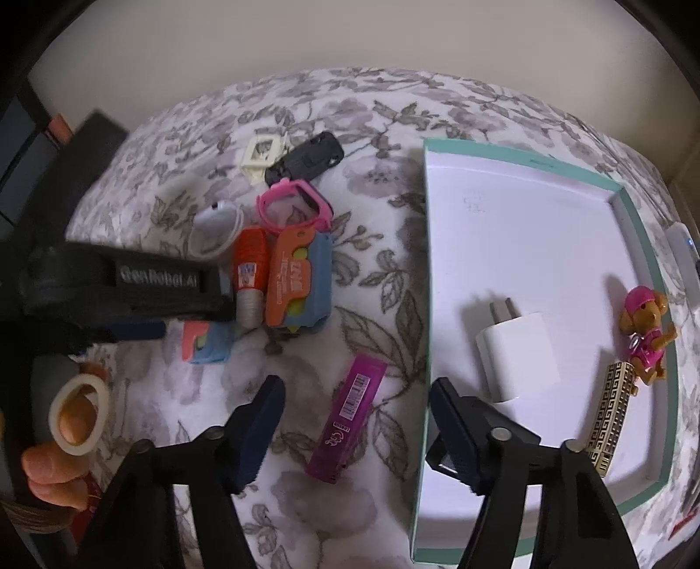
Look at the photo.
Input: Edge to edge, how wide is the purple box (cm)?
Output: 2.0 centimetres
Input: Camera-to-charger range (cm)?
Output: 11.9 centimetres
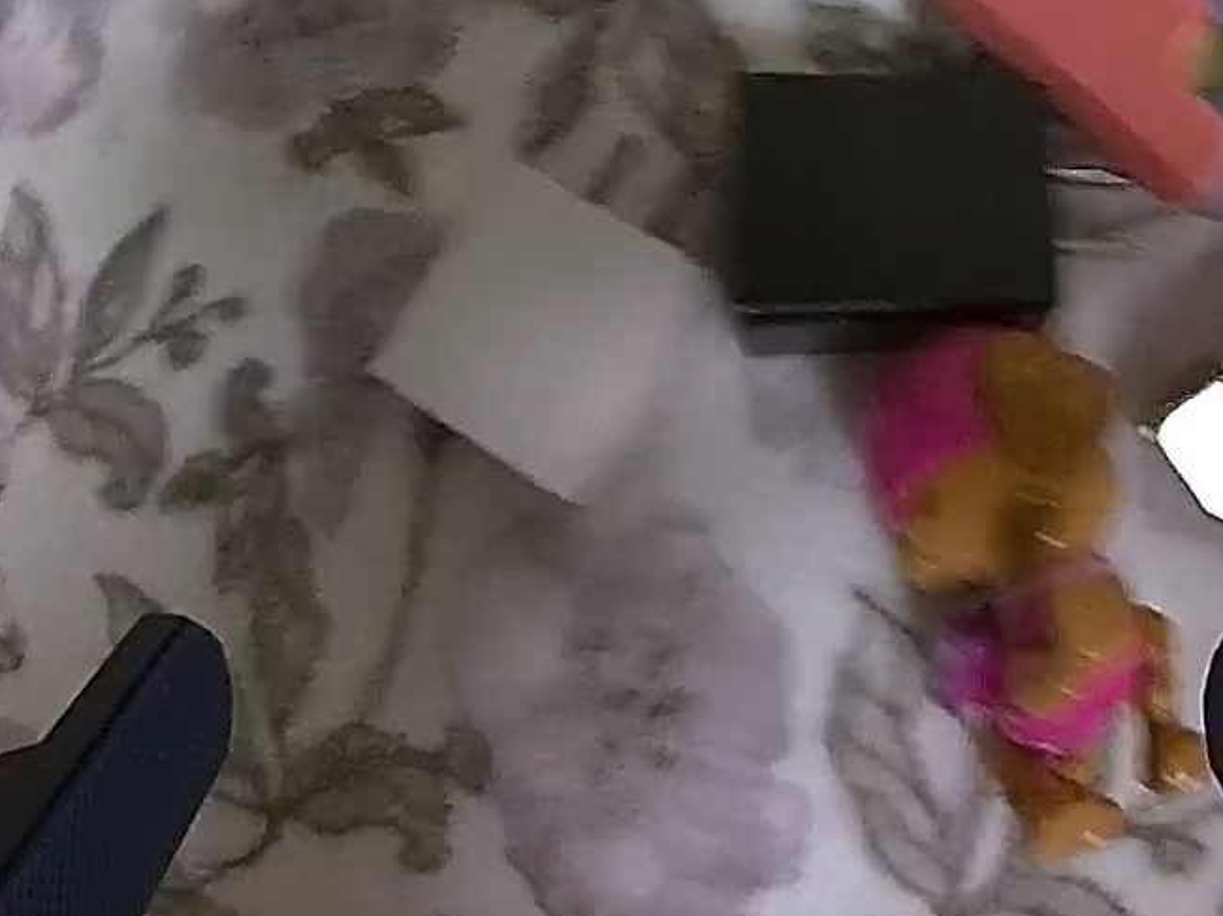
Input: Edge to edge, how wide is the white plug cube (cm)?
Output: 4.2 centimetres
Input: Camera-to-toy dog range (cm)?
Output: 14.9 centimetres
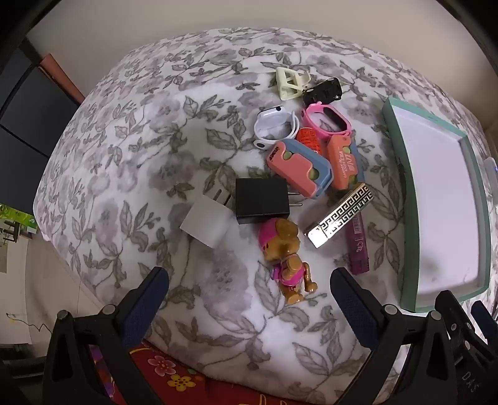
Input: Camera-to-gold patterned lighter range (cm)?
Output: 16.4 centimetres
